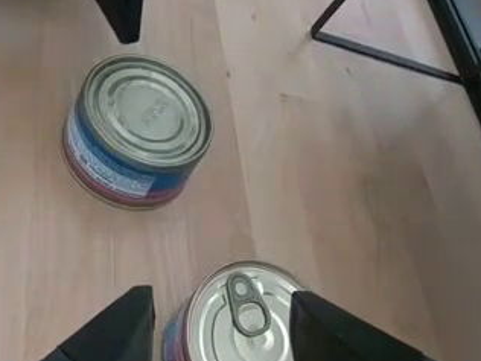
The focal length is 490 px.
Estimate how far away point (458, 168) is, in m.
0.459
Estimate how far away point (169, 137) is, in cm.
27.7
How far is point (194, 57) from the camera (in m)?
0.380
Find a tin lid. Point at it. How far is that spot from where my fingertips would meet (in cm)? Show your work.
Where the fingertips would meet: at (227, 306), depth: about 10.9 cm
Tin lid: at (145, 110), depth: about 27.8 cm
Forward = object depth - fingertip depth = 27.8 - 10.9 = 16.9 cm
Right of the fingertips: about -3.0 cm
Down from the fingertips: about -8.2 cm
Total distance = sqrt(forward^2 + right^2 + down^2) = sqrt(16.9^2 + (-3.0)^2 + (-8.2)^2) = 19.0 cm
